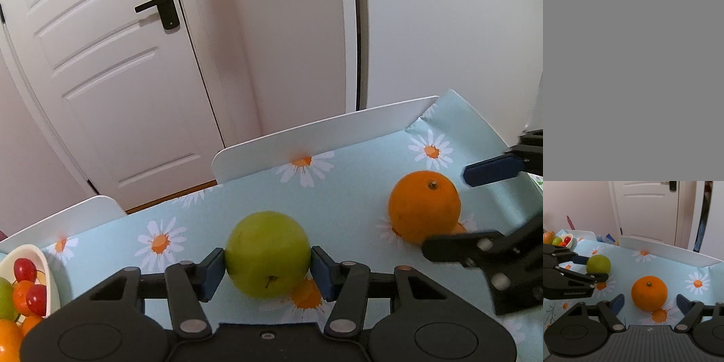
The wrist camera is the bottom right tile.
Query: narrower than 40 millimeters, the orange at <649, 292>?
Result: no
